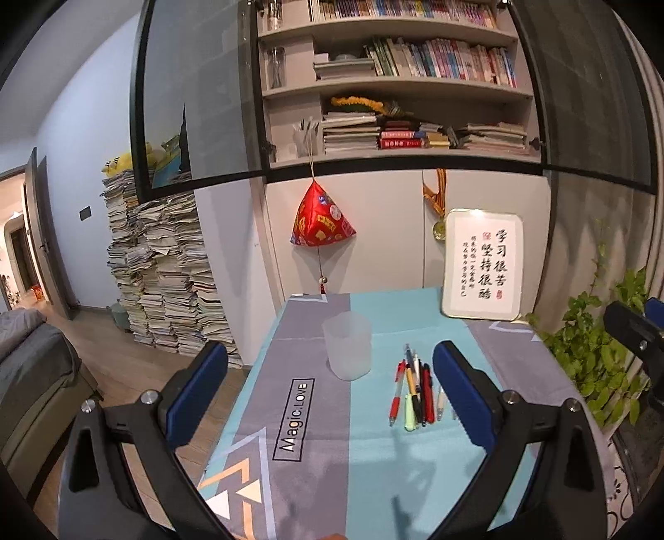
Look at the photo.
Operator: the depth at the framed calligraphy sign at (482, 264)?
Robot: 500 millimeters.
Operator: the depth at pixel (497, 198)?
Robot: 723 millimeters.
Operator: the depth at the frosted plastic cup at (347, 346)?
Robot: 373 millimeters.
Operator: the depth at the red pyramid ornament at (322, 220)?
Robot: 702 millimeters.
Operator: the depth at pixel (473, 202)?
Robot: 743 millimeters.
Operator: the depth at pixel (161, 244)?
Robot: 997 millimeters.
